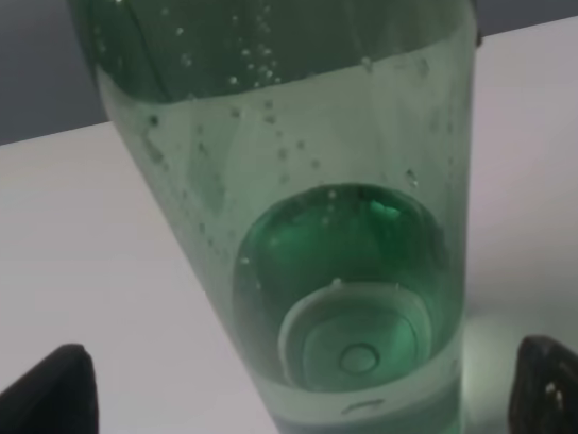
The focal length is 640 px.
For the spot at pixel column 326, row 400 versus the spot at pixel column 82, row 166, closer to the camera is the spot at pixel column 326, row 400.
For the spot at pixel column 248, row 399 versus the spot at pixel column 121, row 226, closer to the camera is the spot at pixel column 248, row 399.
From the lens, the spot at pixel column 172, row 259 is about twenty-seven centimetres away.
The z-distance from the camera to the spot at pixel column 476, row 246 is twenty-five centimetres.
The z-distance from the camera to the spot at pixel column 540, row 178 is twenty-six centimetres.
